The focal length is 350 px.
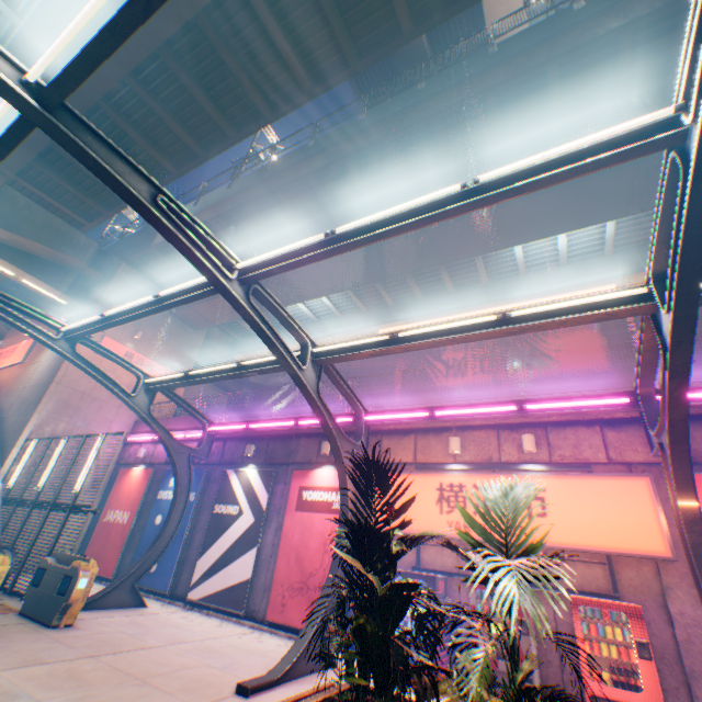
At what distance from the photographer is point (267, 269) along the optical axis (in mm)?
6785

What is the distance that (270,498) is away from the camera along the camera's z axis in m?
12.5

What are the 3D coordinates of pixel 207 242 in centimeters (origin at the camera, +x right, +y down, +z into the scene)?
(-270, -203, 661)

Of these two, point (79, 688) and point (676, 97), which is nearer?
point (676, 97)

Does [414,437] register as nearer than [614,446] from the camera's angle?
No

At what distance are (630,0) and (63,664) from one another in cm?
2029

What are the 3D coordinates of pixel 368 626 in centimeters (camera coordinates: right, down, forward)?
(17, 281, 357)

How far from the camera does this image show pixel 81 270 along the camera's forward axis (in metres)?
19.4

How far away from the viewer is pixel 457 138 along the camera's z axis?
1269 centimetres

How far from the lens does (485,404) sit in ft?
31.1

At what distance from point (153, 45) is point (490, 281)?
16060 mm

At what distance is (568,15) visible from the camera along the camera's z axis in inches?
427

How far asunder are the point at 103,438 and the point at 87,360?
9.86 feet

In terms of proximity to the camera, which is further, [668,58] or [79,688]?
[668,58]

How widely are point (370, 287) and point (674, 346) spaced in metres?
15.6

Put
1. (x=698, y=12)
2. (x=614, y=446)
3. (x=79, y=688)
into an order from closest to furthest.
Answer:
1. (x=698, y=12)
2. (x=79, y=688)
3. (x=614, y=446)

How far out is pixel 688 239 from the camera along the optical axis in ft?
14.4

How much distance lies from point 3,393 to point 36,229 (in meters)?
9.09

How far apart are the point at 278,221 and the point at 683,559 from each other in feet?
58.0

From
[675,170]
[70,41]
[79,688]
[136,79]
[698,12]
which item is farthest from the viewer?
[136,79]

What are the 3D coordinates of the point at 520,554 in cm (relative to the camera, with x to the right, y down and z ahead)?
(180, 216, 372)

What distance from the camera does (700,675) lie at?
20.6ft

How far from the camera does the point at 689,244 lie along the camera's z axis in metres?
4.43
